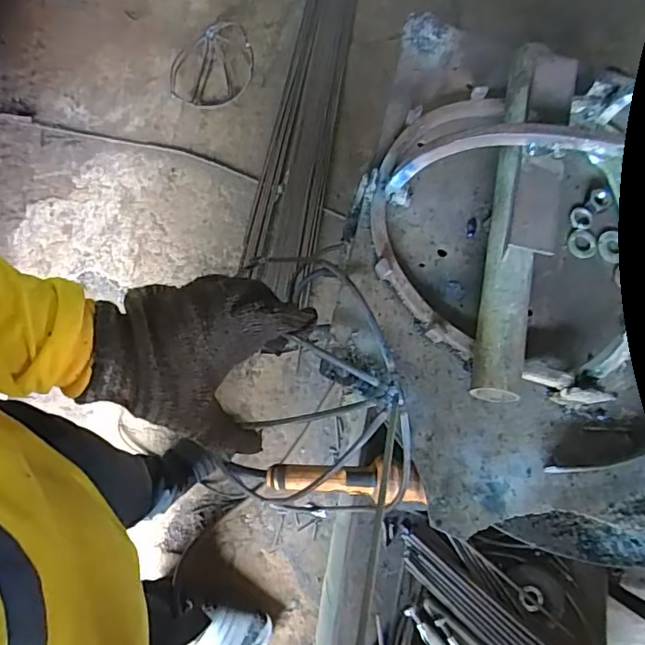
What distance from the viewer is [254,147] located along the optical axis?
1424 millimetres

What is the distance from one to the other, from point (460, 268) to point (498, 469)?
0.151 metres

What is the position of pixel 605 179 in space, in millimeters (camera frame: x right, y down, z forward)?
(238, -120, 443)

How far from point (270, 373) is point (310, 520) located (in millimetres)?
337

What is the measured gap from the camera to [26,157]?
139.0 cm

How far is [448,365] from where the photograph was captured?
0.386m

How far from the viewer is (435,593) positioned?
0.615 m

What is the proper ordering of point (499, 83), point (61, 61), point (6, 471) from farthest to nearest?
point (61, 61) → point (499, 83) → point (6, 471)

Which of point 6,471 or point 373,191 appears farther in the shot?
point 373,191

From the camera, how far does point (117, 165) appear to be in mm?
1382

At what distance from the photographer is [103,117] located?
1426 mm

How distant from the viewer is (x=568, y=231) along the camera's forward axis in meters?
0.427

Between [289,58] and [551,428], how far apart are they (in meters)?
1.435

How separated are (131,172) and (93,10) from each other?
620 mm

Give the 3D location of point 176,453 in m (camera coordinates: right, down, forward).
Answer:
(-0.312, 0.280, 1.127)

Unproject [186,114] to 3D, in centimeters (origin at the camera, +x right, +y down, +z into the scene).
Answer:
(-36.7, -56.2, 142.7)

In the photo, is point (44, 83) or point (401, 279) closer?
point (401, 279)

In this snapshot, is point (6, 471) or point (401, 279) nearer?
point (6, 471)

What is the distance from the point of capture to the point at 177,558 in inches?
44.02

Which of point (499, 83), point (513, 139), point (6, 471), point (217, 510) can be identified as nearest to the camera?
point (6, 471)

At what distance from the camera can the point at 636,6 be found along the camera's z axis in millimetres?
1448

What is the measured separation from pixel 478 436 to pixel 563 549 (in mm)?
105

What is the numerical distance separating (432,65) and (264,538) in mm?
986
